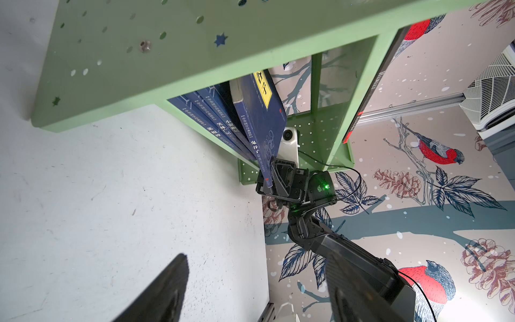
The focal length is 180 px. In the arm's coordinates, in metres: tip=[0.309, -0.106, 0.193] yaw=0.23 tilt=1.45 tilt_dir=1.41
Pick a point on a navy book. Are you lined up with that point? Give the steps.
Navy book: pixel (256, 99)
Going straight down, the gripper lands at: (22, 282)
Offset right in the image ≈ 0.026 m
Offset up in the image ≈ 0.175 m
Image right, in the arm's axes = (cos(yaw), sin(yaw)) = (cos(0.23), sin(0.23)) = (0.974, 0.228)
Image up, in the arm's axes = (-sin(yaw), cos(yaw)) = (-0.228, 0.974)
Move = offset right * image right + offset up * image up = 0.026 * (0.974, 0.228) + 0.175 * (-0.228, 0.974) = (-0.015, 0.176) m
New position = tip + move = (0.309, -0.106) + (-0.015, 0.176) = (0.294, 0.070) m
Length of the move = sqrt((-0.015)^2 + 0.176^2) = 0.177 m
Lined up (within 0.02 m)? 0.177 >= 0.02, so no
